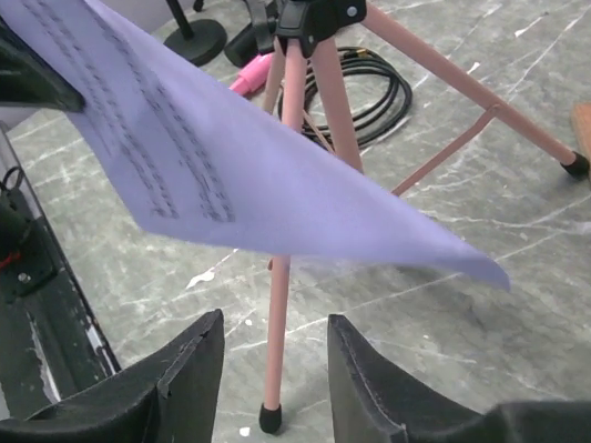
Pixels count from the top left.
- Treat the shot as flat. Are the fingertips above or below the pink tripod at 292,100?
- Below.
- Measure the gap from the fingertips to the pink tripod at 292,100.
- 19.5 cm.
